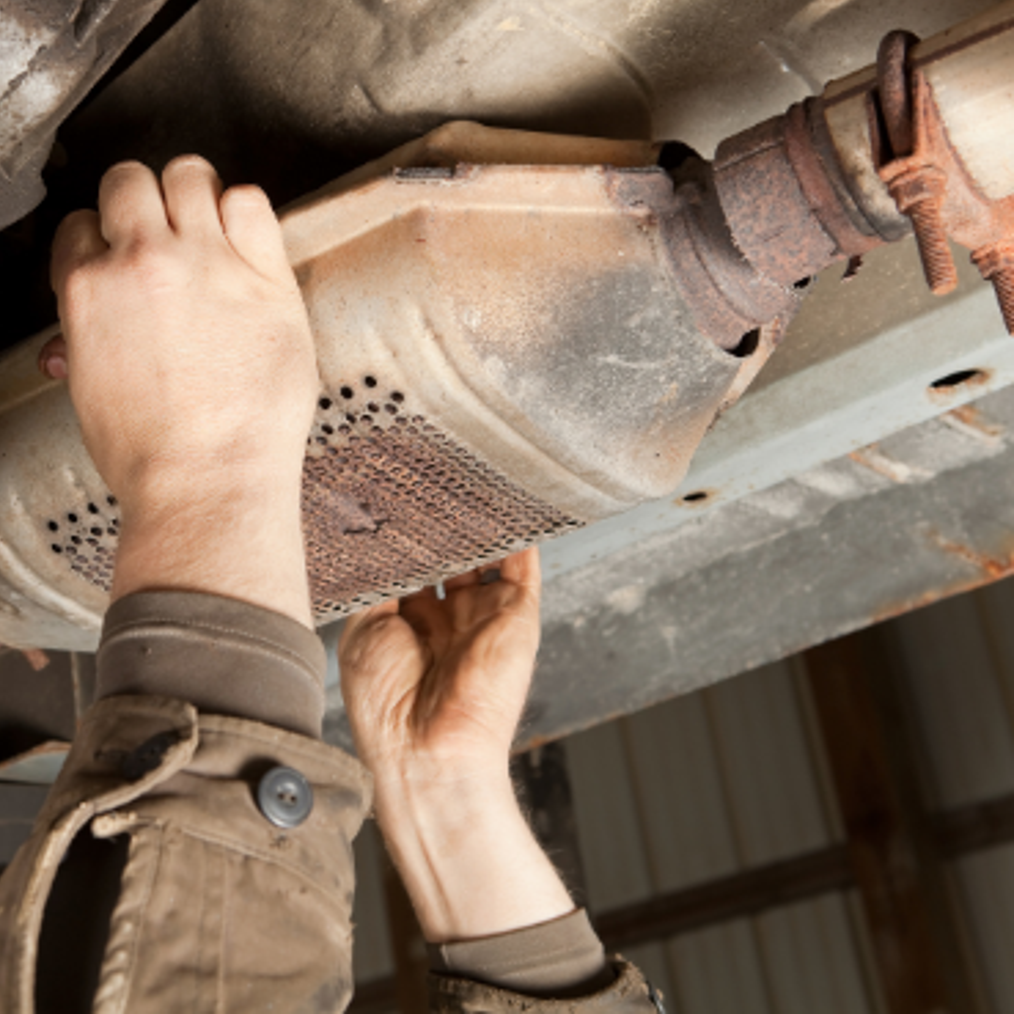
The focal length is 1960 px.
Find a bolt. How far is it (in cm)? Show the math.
Location: (927, 223)
Endpoints: (913, 169), (946, 292)
Apparent size = sqrt((946 - 913)^2 + (292 - 169)^2) = 127 px
Real size: about 5.0 cm
Depth = focal length * real size / apparent size = 1960 * 5.0 / 127 = 77.2 cm
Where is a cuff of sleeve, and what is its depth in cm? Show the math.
Location: (215, 658)
Endpoints: (105, 633), (322, 682)
Apparent size = sqrt((322 - 105)^2 + (682 - 633)^2) = 222 px
Real size: about 8.7 cm
Depth = focal length * real size / apparent size = 1960 * 8.7 / 222 = 76.8 cm
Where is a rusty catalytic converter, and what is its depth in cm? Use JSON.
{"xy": [427, 380], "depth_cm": 85.4}
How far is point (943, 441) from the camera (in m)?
1.200
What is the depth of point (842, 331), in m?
0.995
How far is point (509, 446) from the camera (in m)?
0.876
